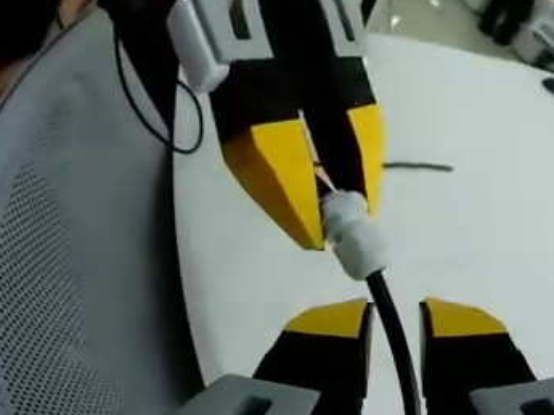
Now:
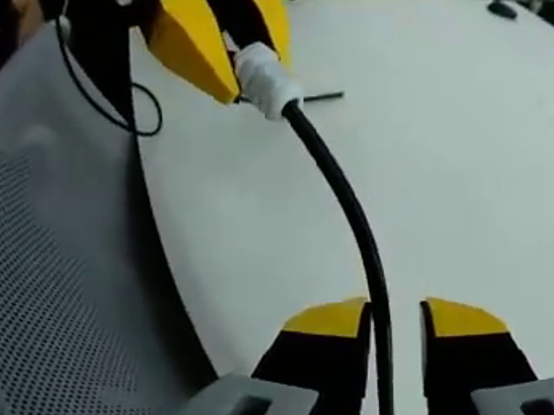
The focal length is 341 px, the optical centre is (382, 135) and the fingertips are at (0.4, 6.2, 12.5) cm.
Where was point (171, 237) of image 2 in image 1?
[188, 262]
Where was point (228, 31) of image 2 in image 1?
[322, 166]
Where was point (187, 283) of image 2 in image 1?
[195, 310]
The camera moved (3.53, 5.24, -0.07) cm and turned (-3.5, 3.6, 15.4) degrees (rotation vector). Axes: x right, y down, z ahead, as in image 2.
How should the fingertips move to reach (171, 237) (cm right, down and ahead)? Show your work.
Same point in image 1: (188, 262)
Lens distortion: too large to triangulate
Depth ≈ 24.0 cm
Right of the camera ≈ -18.0 cm
Down from the camera ≈ 8.7 cm
From the fingertips = (right, down, depth) - fingertips = (-18.0, 8.7, 24.0) - (0.4, 6.2, 12.5) = (-18.4, 2.5, 11.5) cm
Is that point where the fingertips would close? no
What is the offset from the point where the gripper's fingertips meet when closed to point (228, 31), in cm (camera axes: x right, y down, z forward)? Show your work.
Same point in image 1: (322, 166)
Lens distortion: too large to triangulate
Depth ≈ 14.7 cm
Right of the camera ≈ -7.4 cm
Down from the camera ≈ -5.0 cm
From the fingertips = (right, down, depth) - fingertips = (-7.4, -5.0, 14.7) - (0.4, 6.2, 12.5) = (-7.8, -11.2, 2.2) cm
Is that point where the fingertips would close? no
